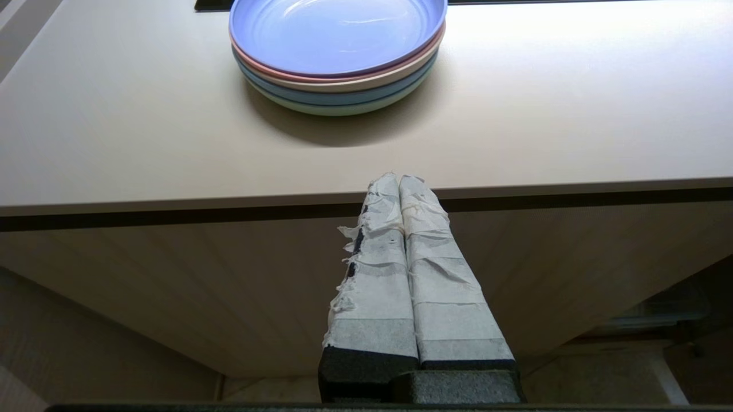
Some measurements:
Question: How much distance lies between the spot at pixel (170,17) and the spot at pixel (70,69), point to point? [centimeters]
Answer: 10.5

Question: Estimate the camera's range to the spot at pixel (504,126). [centimeters]
Answer: 30.1

Question: What distance separates the spot at pixel (707,242) from the camera? [centimeters]
Answer: 37.2

Question: Tell me the distance between the camera and the spot at pixel (504,274). [centimeters]
Answer: 42.6

